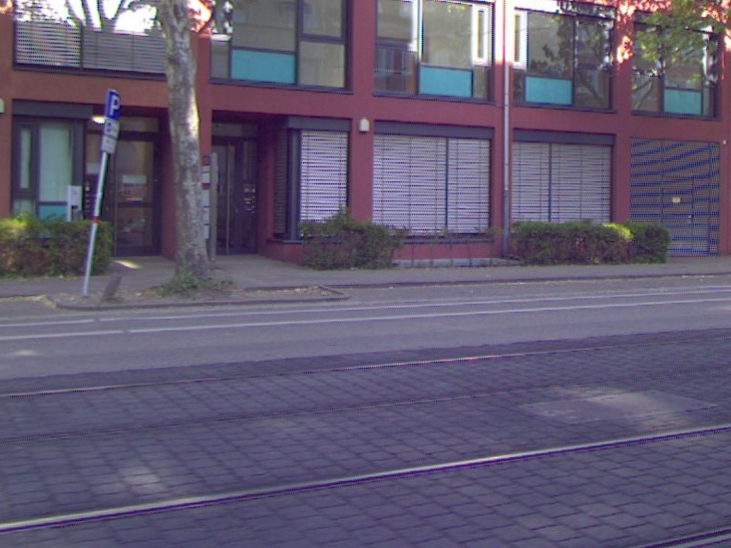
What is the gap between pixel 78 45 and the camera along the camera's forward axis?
763 inches

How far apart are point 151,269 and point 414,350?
9.66m

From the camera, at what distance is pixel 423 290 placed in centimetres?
1600

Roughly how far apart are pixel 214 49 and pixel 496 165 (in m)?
7.72

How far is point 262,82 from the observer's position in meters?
20.9

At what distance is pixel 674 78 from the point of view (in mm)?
27723

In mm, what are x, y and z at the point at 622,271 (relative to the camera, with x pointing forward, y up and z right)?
(19737, 53, 5261)

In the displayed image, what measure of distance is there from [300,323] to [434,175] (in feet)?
39.0

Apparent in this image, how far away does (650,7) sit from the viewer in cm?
2138

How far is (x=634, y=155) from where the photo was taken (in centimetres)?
2532

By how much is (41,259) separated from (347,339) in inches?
400

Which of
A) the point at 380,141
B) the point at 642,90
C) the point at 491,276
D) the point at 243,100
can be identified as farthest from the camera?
the point at 642,90

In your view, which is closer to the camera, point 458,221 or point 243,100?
point 243,100

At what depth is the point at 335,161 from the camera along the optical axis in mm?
21868

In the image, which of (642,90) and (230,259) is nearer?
(230,259)

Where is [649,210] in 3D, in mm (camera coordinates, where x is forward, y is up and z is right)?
(25799, 1609, 7668)

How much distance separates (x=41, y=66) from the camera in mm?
18992

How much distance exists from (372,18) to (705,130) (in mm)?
10398

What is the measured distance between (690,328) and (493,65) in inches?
567

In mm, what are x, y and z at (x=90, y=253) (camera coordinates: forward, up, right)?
(17957, 384, -4848)

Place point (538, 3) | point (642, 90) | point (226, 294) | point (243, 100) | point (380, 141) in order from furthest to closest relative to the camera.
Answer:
point (642, 90), point (538, 3), point (380, 141), point (243, 100), point (226, 294)

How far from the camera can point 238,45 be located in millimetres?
20798

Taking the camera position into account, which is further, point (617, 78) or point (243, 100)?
point (617, 78)
